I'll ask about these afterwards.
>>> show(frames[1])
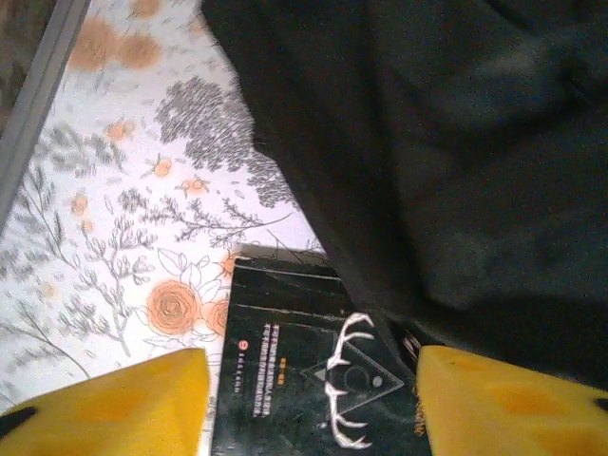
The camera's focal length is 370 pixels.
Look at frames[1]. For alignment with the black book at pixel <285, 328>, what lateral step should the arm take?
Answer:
Left by 1.7 cm.
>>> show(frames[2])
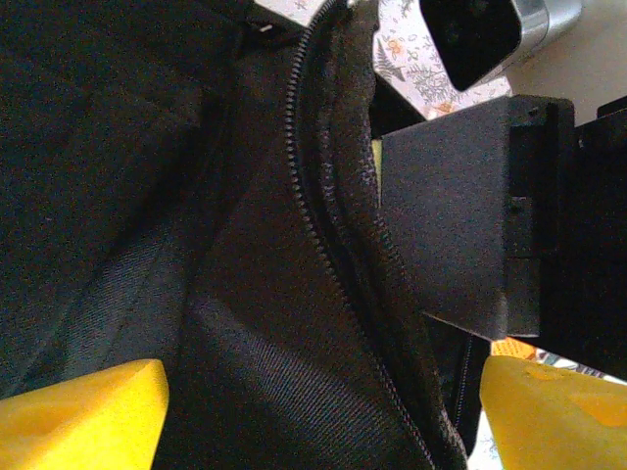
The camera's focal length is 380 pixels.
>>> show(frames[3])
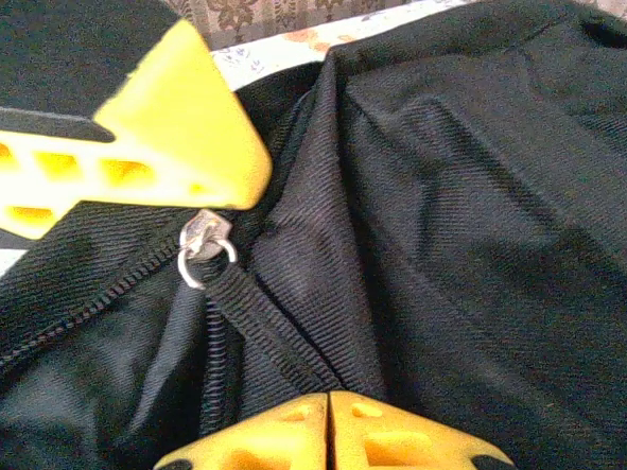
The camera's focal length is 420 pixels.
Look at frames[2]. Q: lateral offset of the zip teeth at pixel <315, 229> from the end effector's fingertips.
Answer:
Left by 0.2 cm.
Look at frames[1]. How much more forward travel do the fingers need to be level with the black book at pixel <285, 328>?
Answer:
About 12.9 cm.
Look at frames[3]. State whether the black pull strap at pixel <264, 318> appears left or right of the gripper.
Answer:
Left.
